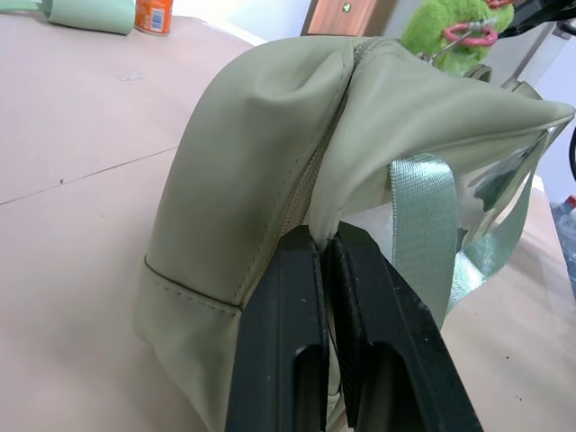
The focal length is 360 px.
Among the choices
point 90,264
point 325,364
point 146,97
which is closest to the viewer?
point 325,364

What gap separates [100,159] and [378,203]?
241 mm

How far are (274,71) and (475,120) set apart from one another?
0.220ft

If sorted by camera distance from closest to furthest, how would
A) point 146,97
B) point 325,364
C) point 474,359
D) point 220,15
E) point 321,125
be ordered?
point 325,364 → point 321,125 → point 474,359 → point 146,97 → point 220,15

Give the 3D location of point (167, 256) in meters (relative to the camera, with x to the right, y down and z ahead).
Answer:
(-0.040, 0.013, 0.117)

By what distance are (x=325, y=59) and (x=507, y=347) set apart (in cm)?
25.5

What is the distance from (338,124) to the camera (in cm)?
10.0

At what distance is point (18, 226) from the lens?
0.197 m

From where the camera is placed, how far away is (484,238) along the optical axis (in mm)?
187

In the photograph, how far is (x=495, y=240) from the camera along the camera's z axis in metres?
0.191

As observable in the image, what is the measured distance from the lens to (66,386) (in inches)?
5.63

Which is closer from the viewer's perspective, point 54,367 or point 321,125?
point 321,125

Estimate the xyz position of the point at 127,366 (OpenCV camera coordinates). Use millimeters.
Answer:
(-73, 67, 156)

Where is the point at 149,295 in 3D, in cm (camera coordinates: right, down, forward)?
(-5.0, 2.8, 12.7)

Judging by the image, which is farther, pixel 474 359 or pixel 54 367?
pixel 474 359

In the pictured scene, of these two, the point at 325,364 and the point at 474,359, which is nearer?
the point at 325,364

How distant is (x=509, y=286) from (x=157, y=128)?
36.4cm

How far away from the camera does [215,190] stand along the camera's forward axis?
0.349ft

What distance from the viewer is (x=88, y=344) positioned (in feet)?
0.521

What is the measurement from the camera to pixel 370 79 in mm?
105

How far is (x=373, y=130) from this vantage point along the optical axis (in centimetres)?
9.9

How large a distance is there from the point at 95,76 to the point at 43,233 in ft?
0.838

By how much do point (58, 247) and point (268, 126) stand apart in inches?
6.36
